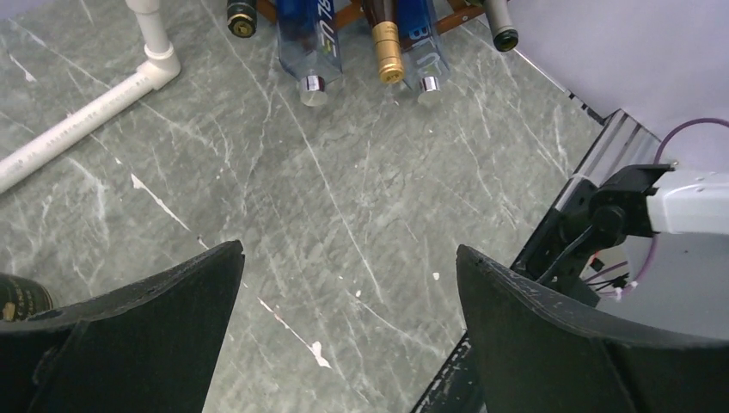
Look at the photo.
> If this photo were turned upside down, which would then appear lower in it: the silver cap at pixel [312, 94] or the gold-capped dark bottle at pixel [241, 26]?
the gold-capped dark bottle
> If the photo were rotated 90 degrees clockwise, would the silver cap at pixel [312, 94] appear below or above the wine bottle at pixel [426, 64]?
above
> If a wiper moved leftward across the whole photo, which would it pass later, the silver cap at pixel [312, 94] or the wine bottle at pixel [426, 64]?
the silver cap
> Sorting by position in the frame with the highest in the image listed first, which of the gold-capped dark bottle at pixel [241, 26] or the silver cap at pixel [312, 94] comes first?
the gold-capped dark bottle
